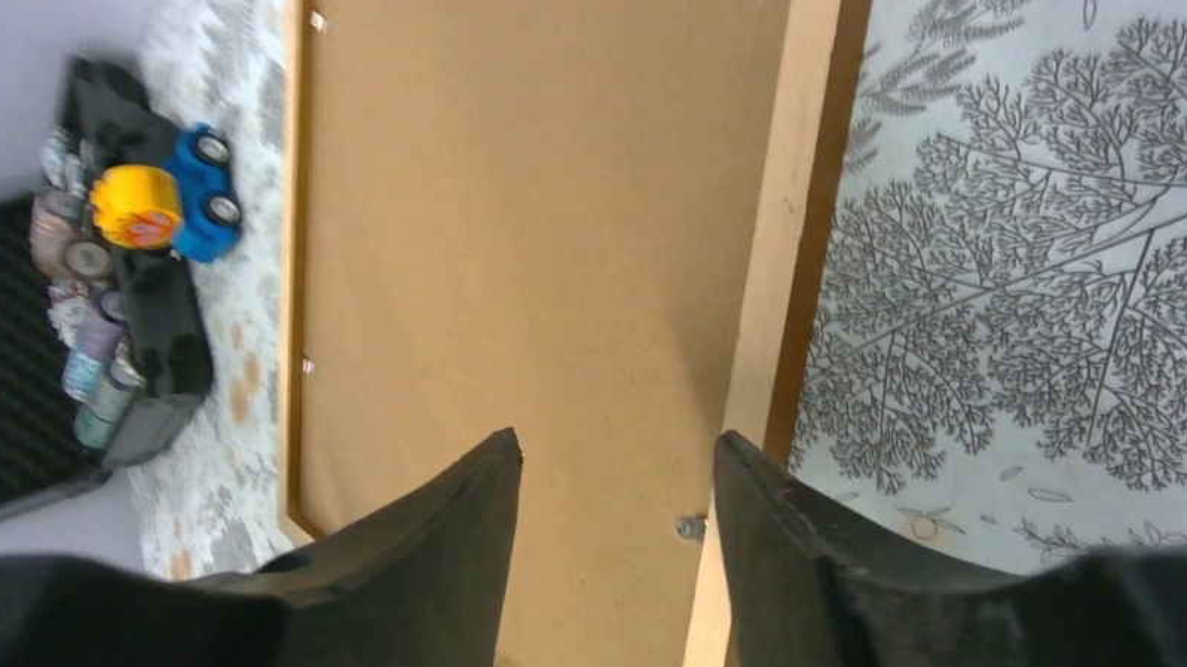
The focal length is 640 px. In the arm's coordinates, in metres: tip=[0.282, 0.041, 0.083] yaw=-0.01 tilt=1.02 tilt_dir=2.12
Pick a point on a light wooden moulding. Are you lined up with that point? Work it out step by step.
Light wooden moulding: pixel (794, 36)
Spot straight below the gripper: (755, 411)
Offset right in the image ≈ 0.010 m
Offset up in the image ≈ 0.110 m
Image right, in the arm's axes = (cos(yaw), sin(yaw)) = (cos(-0.01), sin(-0.01)) = (1.000, -0.010)
Image up, in the arm's axes = (-sin(yaw), cos(yaw)) = (0.010, 1.000)
Move = offset right * image right + offset up * image up = 0.010 * (1.000, -0.010) + 0.110 * (0.010, 1.000) = (0.011, 0.110) m
New position = tip + move = (0.282, 0.041) + (0.011, 0.110) = (0.293, 0.151) m
Distance to move = sqrt(0.011^2 + 0.110^2) = 0.111 m
Lined up (within 0.02 m)? 0.111 >= 0.02, so no
